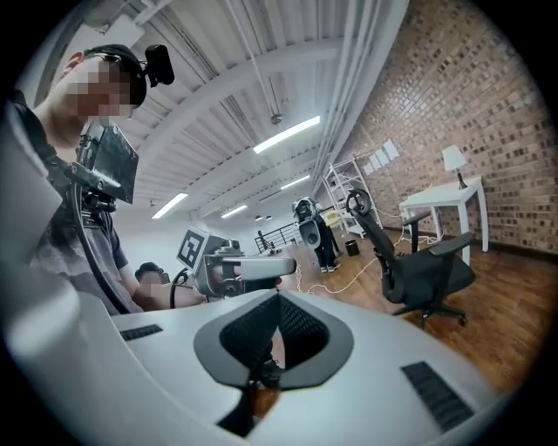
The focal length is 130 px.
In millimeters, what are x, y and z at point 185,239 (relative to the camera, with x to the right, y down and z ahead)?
(-166, 31, 202)

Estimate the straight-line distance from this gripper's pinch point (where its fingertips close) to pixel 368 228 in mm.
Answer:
648

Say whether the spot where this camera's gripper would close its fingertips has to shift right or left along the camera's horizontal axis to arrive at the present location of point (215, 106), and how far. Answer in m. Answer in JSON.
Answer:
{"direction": "left", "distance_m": 0.882}

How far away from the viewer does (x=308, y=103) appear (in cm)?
190.9

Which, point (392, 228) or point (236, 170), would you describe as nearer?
point (392, 228)

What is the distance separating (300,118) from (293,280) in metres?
3.25

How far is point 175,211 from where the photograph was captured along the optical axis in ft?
12.09

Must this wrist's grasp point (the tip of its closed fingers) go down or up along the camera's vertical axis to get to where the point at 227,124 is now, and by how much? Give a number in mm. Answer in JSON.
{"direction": "up", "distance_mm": 1658}

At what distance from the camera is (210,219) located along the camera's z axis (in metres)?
4.68

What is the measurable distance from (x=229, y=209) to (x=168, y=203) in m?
2.58

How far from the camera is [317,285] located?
71.83 inches

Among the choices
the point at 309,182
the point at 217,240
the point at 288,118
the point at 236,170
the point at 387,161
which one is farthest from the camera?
the point at 309,182

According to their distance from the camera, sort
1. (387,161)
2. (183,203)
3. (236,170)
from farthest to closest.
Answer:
(183,203) → (236,170) → (387,161)

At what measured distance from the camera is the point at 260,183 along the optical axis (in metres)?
4.25

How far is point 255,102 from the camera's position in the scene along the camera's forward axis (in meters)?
1.57

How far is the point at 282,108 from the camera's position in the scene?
188.2 centimetres

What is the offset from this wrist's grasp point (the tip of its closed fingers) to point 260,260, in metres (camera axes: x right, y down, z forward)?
(-0.020, 0.001, 0.073)

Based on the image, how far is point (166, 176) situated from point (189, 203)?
177.8 centimetres

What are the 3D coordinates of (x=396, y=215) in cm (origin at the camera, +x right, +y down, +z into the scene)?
(222.5, -11.1, 200.9)

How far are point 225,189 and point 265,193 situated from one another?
141.7cm

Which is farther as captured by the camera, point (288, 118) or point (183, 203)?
point (183, 203)

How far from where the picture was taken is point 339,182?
274.7cm

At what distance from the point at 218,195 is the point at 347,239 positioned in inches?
172.63

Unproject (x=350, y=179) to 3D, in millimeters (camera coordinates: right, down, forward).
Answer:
(1718, -1000, 2844)

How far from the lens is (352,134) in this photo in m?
2.27

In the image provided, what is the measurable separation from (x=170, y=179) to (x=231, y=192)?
2.16 meters

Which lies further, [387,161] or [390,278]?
[387,161]
